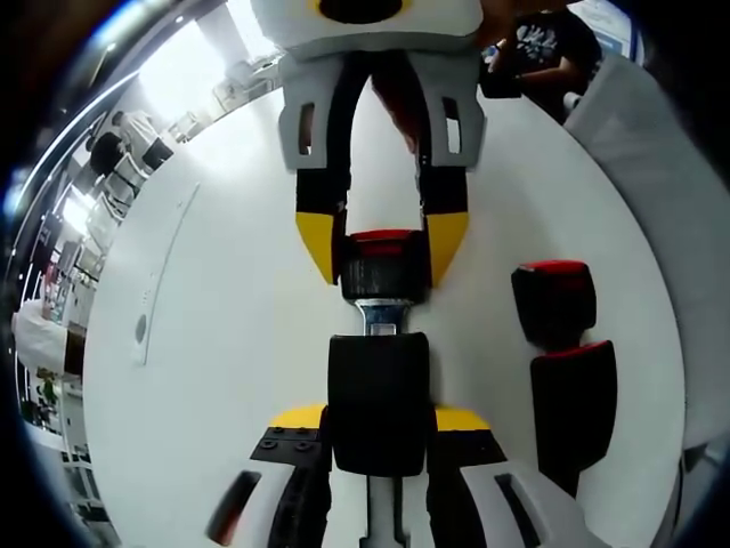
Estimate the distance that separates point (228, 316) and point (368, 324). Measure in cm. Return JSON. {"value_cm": 11.4}
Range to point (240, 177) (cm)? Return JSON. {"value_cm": 24.1}
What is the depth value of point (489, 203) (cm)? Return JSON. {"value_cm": 16.1}
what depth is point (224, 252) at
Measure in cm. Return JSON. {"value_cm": 19.2}
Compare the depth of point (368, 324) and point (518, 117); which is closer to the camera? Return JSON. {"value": "point (368, 324)"}
